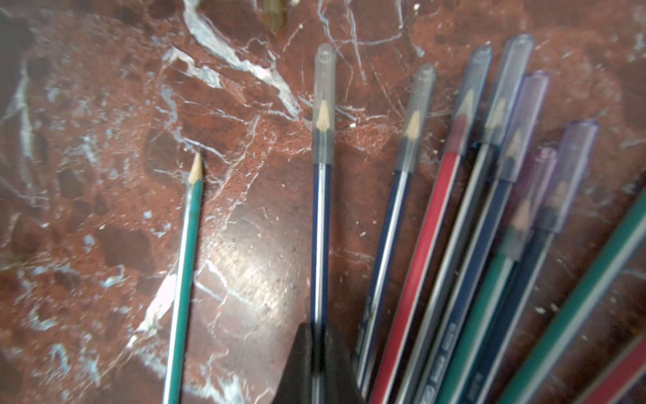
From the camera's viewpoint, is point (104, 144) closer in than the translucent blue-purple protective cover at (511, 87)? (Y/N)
N.
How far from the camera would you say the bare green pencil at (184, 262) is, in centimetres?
11.5 cm, roughly.
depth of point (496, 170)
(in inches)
3.9 in.
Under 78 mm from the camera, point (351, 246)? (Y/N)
N.
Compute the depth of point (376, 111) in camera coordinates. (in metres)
Close to 0.111 m.
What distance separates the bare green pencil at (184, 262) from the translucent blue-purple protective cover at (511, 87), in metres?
It's about 0.169 m.
